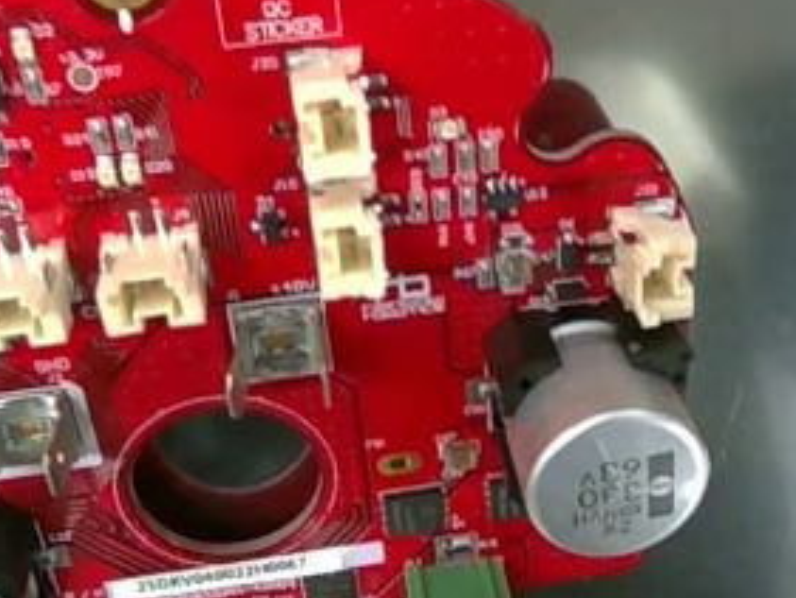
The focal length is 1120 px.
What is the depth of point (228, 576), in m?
0.112
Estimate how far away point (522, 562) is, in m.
0.117
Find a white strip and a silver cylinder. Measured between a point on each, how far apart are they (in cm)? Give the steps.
White strip: pixel (256, 573), depth ≈ 11.3 cm
Silver cylinder: pixel (601, 454), depth ≈ 9.1 cm
Gap in the image plane ≈ 3.6 cm
Depth gap = 11.3 - 9.1 = 2.2 cm
Distance = sqrt(gap in the image plane^2 + depth gap^2) = sqrt(3.6^2 + 2.2^2) = 4.2 cm
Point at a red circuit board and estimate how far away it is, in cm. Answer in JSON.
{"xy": [474, 196], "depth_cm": 9.6}
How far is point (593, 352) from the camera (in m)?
0.097
